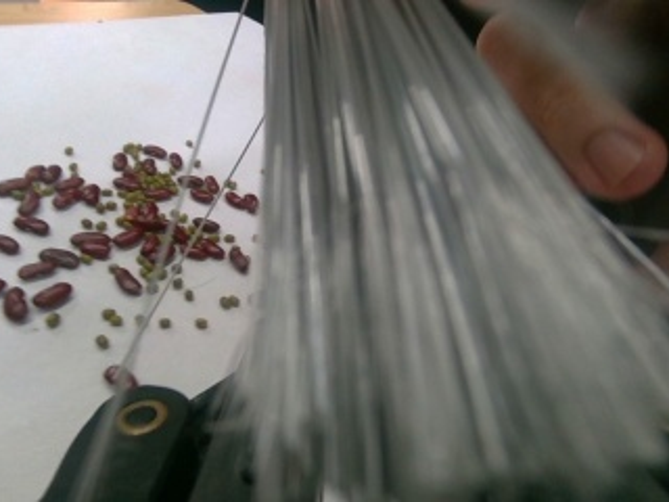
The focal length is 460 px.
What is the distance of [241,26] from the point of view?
537 mm

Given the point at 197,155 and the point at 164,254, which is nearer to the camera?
the point at 164,254

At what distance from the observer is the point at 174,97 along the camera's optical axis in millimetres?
354

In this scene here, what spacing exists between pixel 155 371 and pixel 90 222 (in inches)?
3.65

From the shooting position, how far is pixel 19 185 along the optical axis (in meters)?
0.224

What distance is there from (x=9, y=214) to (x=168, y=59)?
0.244m

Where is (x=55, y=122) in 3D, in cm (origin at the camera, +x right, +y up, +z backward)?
(-18.0, 8.3, -28.1)

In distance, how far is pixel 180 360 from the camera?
0.185 metres

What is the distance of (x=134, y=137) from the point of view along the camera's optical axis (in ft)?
0.970

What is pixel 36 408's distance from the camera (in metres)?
0.153

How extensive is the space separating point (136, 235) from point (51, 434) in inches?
4.13

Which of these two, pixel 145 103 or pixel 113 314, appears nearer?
pixel 113 314

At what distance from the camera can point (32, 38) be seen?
357 mm

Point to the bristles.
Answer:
[450,260]

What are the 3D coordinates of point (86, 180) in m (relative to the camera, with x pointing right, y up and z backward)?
(-0.140, 0.040, -0.248)

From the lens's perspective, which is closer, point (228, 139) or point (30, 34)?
point (228, 139)

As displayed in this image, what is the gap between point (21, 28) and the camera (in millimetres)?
366

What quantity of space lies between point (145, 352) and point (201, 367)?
0.024m
